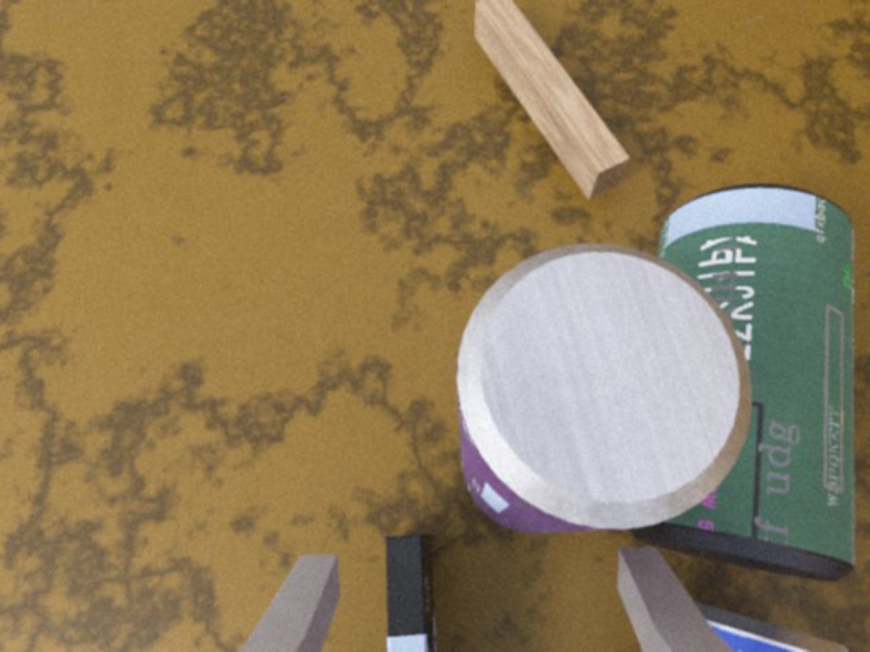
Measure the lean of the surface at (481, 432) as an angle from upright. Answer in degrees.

45 deg.

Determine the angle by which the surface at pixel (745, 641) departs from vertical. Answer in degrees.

59 deg.

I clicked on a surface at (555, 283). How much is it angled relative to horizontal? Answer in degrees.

0 deg.

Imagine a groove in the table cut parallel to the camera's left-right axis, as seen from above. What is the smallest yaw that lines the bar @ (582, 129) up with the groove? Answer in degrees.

63 deg.

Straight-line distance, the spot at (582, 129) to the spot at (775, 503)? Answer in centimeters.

16.9 cm.

